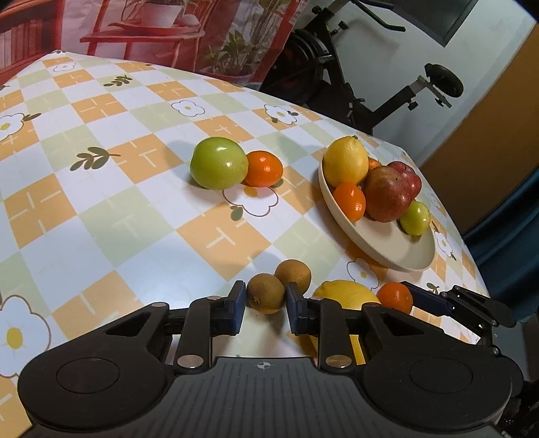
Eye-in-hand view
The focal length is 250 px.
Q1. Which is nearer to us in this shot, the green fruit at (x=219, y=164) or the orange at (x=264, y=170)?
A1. The green fruit.

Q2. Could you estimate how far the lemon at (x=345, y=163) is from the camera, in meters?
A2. Approx. 0.255 meters.

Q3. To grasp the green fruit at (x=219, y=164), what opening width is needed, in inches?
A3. Approx. 1.8 inches.

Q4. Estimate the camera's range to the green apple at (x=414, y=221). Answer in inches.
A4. Approx. 11.4 inches.

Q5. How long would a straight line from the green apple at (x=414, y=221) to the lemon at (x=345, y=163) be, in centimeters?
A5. Approx. 12.9 centimeters.

